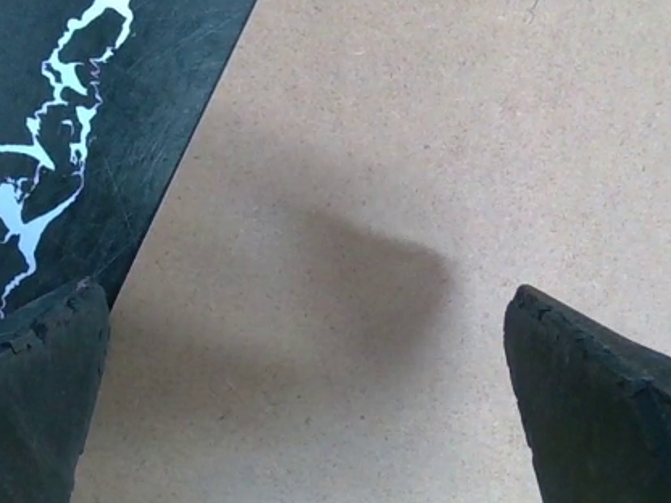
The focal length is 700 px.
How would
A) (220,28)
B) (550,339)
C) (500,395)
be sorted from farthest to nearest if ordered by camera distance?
1. (500,395)
2. (220,28)
3. (550,339)

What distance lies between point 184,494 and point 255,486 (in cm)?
1.6

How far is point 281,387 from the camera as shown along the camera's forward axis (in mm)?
162

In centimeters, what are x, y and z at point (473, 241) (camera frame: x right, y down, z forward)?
(3.3, -0.3, 17.0)

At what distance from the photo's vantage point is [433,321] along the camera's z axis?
17.0 centimetres

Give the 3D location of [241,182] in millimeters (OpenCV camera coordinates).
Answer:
(-21, -15, 155)

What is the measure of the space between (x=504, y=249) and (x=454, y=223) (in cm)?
1.5

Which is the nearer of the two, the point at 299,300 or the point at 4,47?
the point at 4,47

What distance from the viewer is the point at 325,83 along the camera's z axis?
0.16 m

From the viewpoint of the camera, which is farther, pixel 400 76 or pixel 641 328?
pixel 641 328

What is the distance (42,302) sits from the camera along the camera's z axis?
0.425ft

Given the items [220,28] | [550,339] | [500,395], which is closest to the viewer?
[550,339]

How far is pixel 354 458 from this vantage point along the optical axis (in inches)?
6.65

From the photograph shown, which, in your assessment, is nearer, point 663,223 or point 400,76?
point 400,76

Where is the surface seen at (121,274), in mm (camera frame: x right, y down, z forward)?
(-47, 5, 151)

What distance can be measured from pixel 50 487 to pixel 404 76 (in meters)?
0.11

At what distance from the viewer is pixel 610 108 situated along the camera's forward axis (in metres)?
0.18

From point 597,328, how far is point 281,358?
0.07m

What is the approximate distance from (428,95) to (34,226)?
9.3 cm

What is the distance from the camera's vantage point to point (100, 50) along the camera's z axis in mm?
144

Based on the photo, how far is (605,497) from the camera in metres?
0.10

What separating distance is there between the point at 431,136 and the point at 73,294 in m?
0.09

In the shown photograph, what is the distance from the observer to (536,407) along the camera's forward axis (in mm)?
134
